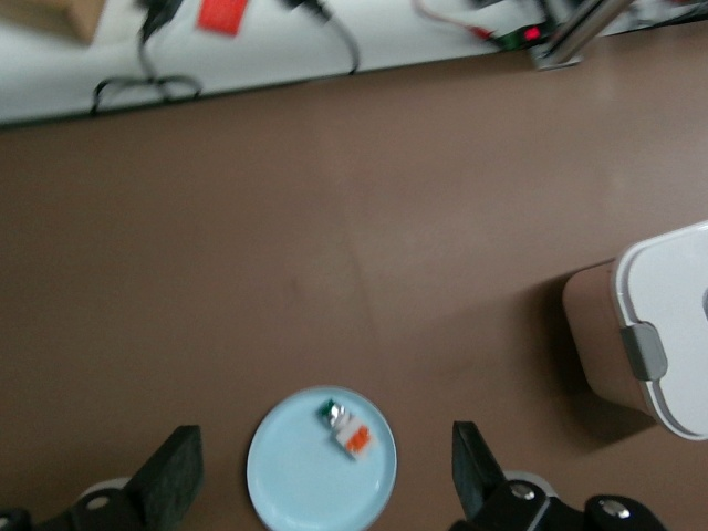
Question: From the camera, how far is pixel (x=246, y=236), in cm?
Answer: 56 centimetres

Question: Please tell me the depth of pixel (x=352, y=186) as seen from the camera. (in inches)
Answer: 24 inches

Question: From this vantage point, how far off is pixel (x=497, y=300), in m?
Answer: 0.62 metres

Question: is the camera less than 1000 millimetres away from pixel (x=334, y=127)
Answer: yep

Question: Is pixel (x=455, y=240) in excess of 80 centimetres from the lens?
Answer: nope

